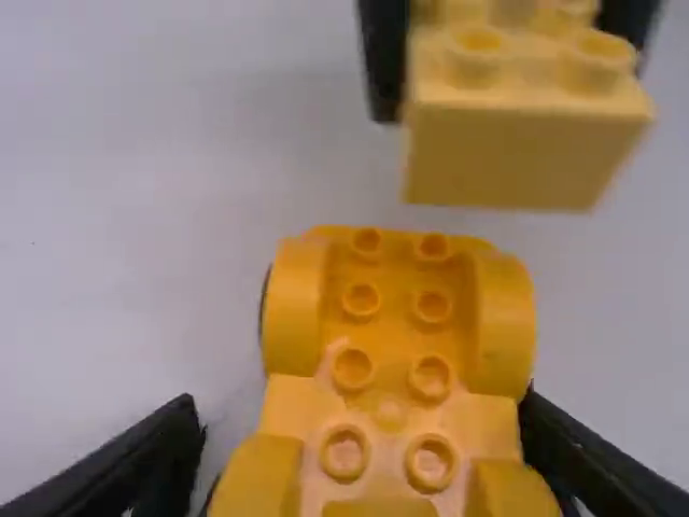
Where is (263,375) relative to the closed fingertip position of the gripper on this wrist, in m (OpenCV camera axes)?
(-0.024, -0.005, 0.015)

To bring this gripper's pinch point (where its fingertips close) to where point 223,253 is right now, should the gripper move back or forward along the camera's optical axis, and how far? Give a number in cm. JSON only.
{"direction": "forward", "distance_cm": 3.7}

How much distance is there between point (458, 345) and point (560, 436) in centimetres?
2.4

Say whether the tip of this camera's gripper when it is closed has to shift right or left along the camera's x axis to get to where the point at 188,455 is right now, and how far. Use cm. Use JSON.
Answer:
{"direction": "left", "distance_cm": 3.0}

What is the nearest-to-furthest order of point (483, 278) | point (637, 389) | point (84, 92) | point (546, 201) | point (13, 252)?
point (546, 201)
point (483, 278)
point (637, 389)
point (13, 252)
point (84, 92)

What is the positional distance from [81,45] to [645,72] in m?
0.268

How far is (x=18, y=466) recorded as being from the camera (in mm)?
97

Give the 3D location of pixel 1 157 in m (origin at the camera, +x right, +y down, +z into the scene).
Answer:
(-0.132, -0.039, 0.156)

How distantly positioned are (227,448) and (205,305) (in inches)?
1.62

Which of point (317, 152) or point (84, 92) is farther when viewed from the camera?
point (84, 92)

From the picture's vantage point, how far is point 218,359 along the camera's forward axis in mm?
112

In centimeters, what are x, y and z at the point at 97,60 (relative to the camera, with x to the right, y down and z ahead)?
(-11.9, -9.4, 19.4)

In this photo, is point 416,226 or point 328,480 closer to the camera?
point 328,480

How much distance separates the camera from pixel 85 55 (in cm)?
19.7

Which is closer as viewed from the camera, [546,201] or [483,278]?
[546,201]

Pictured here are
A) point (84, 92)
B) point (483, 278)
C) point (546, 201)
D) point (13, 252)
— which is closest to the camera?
point (546, 201)

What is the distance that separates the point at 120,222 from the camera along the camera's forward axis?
5.45 inches

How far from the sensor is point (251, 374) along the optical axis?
0.110 m

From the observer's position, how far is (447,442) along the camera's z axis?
7.5cm

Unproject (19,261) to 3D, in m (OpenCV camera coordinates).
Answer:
(-0.104, 0.000, 0.129)

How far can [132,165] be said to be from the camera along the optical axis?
0.154m

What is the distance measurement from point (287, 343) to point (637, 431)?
8.9 centimetres

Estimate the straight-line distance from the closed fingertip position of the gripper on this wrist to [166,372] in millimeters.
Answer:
52

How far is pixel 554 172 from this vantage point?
2.37 inches

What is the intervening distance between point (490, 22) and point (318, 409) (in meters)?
0.072

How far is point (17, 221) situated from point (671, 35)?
0.991 feet

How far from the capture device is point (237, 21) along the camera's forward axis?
0.217 meters
